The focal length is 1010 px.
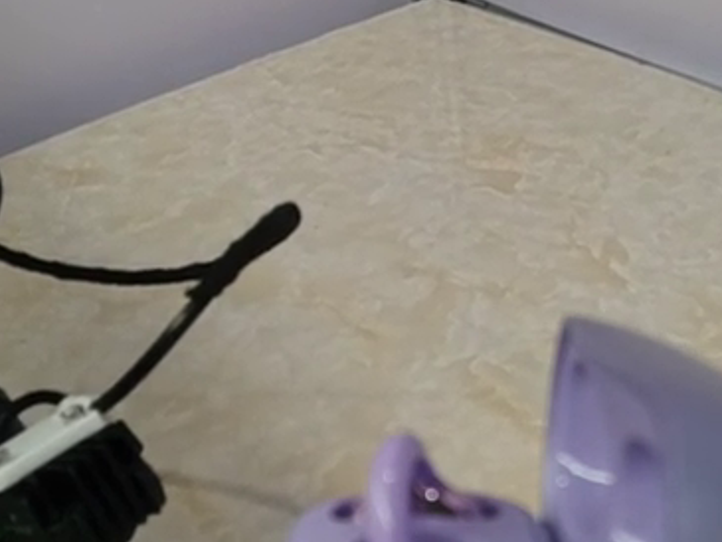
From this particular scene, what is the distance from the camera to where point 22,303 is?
0.602 meters

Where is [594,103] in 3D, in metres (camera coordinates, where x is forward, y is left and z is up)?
(0.708, -0.168, 0.120)

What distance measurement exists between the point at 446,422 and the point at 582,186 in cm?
21.9

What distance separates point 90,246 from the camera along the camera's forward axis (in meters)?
0.650

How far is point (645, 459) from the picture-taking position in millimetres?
82

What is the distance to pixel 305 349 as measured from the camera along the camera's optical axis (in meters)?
0.523

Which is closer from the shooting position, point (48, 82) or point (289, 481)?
point (289, 481)

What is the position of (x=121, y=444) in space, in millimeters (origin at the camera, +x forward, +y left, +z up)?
(263, 63, -46)

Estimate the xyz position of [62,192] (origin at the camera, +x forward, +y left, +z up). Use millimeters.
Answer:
(722, 219, 56)

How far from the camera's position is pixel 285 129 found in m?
0.753

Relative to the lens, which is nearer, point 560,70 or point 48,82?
point 560,70

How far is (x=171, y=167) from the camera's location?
728 mm

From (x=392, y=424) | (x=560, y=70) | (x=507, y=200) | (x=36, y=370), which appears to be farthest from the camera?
(x=560, y=70)

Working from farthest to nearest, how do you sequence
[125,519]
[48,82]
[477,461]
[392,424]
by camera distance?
[48,82] > [392,424] > [477,461] > [125,519]

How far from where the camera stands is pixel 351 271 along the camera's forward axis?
57.8 cm

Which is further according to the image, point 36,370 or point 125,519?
point 36,370

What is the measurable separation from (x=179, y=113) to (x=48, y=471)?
595mm

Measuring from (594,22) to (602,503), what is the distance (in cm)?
81.5

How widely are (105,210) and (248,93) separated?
0.189 meters

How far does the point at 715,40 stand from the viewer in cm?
73.4

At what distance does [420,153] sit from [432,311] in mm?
185

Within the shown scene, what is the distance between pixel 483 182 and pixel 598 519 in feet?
1.845

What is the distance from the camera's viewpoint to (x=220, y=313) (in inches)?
22.12
